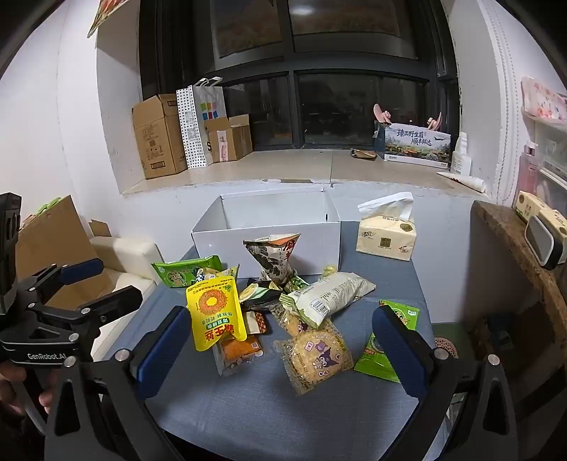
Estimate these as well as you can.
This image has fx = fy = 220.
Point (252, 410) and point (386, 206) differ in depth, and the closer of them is point (252, 410).
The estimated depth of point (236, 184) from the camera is 63.9 centimetres.
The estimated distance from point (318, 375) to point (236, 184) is 55.8 centimetres.
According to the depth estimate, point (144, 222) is 84.5 centimetres from the camera.
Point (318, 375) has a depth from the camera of 25.0 centimetres.
